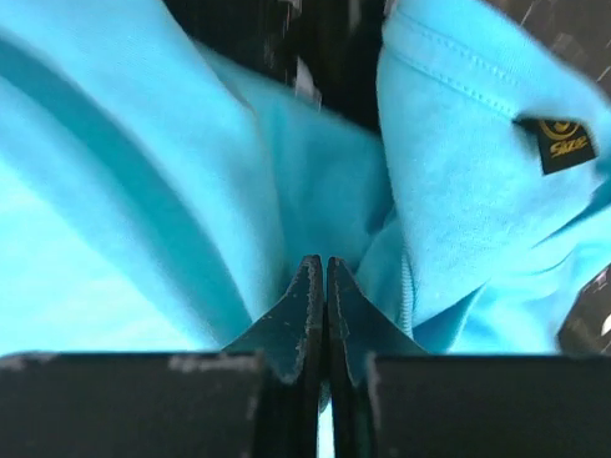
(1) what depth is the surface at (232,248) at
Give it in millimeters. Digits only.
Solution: 182
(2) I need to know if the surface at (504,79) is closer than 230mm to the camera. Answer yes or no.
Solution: Yes.
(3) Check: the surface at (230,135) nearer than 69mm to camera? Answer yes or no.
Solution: No.
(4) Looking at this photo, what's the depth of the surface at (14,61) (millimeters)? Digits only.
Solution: 166
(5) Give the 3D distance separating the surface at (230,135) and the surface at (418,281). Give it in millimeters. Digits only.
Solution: 81
